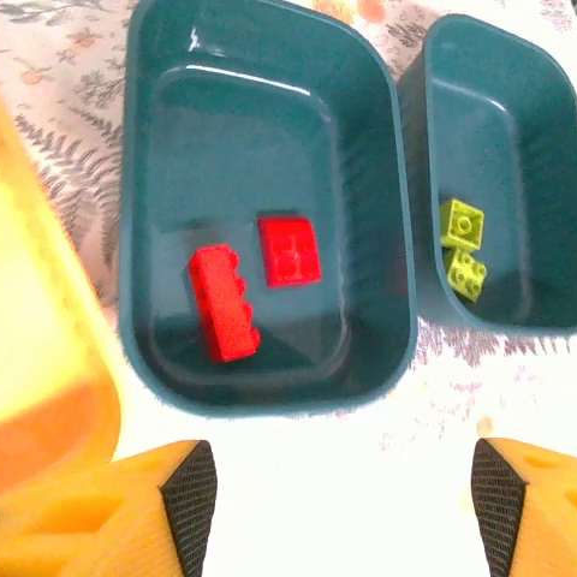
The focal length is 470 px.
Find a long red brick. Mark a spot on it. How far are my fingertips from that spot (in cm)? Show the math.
Where the fingertips would meet: pixel (343, 460), depth ~ 9.4 cm
Long red brick: pixel (222, 302), depth ~ 26.4 cm
Ahead = object depth - fingertip depth = 26.4 - 9.4 = 17.0 cm
Right of the fingertips ~ -6.5 cm
Down from the fingertips ~ -2.7 cm
Straight-line distance = sqrt(ahead**2 + right**2 + down**2) = sqrt(17.0**2 + (-6.5)**2 + (-2.7)**2) = 18.4 cm
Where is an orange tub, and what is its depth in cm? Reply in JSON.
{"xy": [18, 299], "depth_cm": 24.7}
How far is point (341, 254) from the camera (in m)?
0.338
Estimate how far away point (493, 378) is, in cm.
38.6
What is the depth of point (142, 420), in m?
0.266
